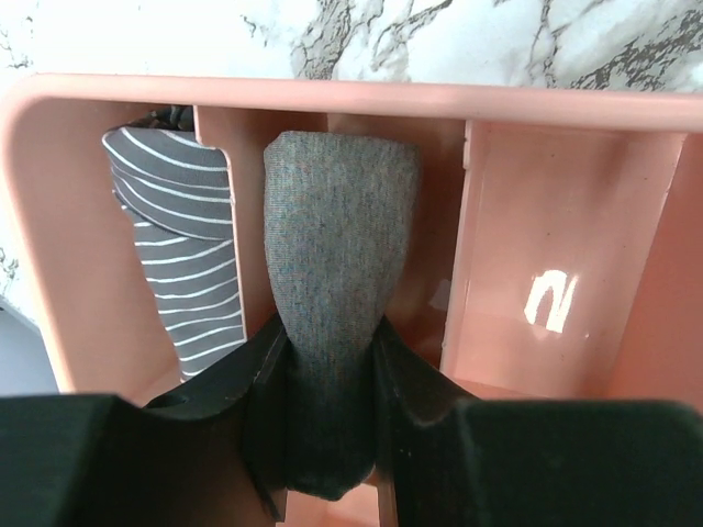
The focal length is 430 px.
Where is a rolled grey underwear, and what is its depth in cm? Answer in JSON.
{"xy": [338, 242], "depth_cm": 10.8}
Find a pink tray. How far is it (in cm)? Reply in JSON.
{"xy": [549, 99], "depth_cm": 6.7}
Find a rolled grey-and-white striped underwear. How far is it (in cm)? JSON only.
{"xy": [181, 253], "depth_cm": 13.0}
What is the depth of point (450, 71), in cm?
14.5
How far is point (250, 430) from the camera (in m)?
0.08
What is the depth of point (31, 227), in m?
0.12
